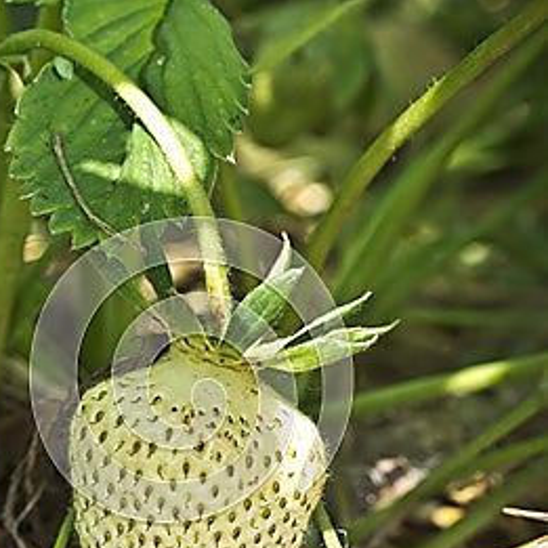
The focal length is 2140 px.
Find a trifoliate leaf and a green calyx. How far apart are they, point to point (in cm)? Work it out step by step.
Trifoliate leaf: pixel (112, 127), depth ≈ 23.3 cm
Green calyx: pixel (290, 347), depth ≈ 21.8 cm
Gap across the image ≈ 3.1 cm
Depth gap = 23.3 − 21.8 = 1.5 cm
Straight-line distance = √(gap across the image² + depth gap²) = √(3.1² + 1.5²) = 3.4 cm
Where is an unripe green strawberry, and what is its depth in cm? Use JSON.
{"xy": [187, 504], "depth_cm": 21.4}
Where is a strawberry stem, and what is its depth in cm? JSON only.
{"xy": [160, 137], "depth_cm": 21.5}
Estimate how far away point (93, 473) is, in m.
0.217
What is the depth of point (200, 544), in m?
0.216
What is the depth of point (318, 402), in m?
0.246
